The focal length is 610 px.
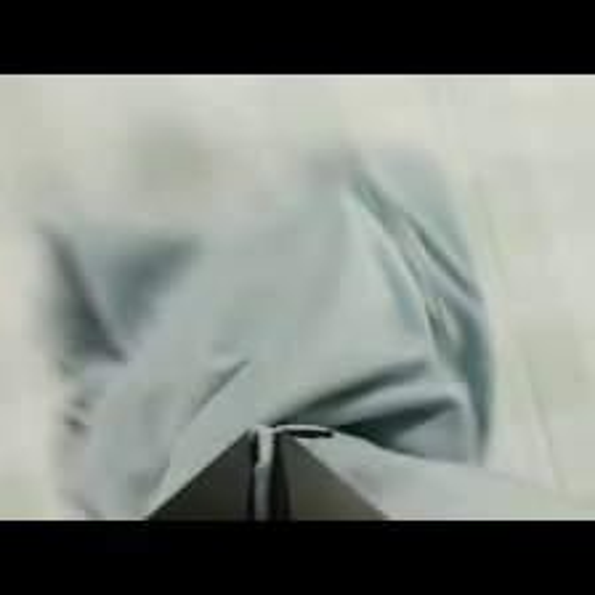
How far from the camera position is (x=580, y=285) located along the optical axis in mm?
329

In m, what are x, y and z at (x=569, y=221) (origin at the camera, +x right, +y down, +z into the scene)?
(0.170, -0.059, 0.333)

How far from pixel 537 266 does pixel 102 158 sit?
27.0 centimetres

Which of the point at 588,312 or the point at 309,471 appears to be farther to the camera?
the point at 588,312

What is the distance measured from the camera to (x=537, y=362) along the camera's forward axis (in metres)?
0.33

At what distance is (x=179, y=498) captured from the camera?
0.14 meters

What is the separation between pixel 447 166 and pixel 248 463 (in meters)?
0.25

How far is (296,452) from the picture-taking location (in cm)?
17.5

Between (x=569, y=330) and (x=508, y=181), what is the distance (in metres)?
0.09

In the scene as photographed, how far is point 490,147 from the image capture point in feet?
1.13

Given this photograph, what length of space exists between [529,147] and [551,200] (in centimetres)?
3.3

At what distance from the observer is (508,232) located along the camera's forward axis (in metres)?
0.34

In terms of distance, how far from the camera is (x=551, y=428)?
32.3cm

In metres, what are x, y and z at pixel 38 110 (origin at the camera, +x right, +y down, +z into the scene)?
(-0.145, -0.145, 0.403)

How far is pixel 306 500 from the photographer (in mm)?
142

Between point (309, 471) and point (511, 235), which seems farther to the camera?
point (511, 235)

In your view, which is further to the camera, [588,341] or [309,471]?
[588,341]

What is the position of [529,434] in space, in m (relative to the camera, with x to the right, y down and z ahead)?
(0.145, 0.055, 0.325)

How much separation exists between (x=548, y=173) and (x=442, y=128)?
2.50 inches

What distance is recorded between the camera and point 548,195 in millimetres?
337
